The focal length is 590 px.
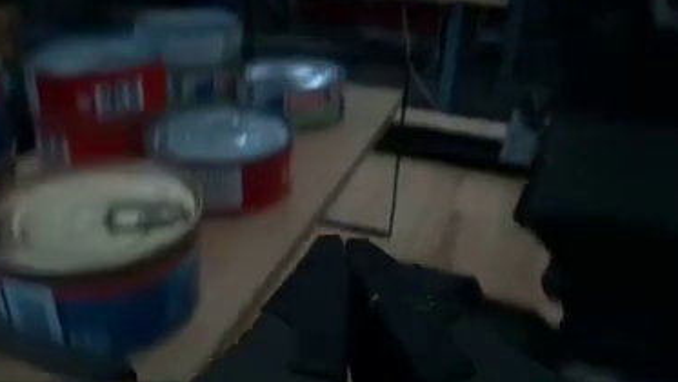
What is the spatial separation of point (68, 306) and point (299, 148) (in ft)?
0.71

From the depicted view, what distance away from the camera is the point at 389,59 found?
3.53 metres

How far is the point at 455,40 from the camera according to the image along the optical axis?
3008 mm

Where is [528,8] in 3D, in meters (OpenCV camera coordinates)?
(0.813, -0.791, 2.567)

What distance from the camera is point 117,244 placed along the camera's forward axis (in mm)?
203

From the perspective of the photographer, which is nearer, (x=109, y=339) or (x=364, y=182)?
(x=109, y=339)

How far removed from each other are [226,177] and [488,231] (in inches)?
14.36

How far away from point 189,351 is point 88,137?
0.17m

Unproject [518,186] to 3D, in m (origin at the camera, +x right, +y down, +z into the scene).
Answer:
(0.206, -0.006, 0.692)

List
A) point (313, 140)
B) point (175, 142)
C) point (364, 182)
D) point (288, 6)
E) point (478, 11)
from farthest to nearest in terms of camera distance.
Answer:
point (288, 6), point (478, 11), point (364, 182), point (313, 140), point (175, 142)

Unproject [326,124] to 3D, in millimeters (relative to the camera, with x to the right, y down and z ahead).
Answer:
(-10, -48, 425)

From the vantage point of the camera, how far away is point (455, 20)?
116.56 inches

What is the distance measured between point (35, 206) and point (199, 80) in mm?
229

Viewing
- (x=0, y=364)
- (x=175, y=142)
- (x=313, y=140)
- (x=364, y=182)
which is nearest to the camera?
(x=0, y=364)

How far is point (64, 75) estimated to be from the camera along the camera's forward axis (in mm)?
312

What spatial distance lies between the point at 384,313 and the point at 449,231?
1.718 ft

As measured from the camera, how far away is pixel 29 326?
0.674 ft

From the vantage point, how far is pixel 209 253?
275 mm

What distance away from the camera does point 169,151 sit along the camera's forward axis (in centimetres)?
29.9

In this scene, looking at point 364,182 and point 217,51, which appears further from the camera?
point 364,182

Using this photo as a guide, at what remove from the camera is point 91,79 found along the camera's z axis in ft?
1.03

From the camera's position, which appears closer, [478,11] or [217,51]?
[217,51]

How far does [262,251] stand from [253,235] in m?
0.01
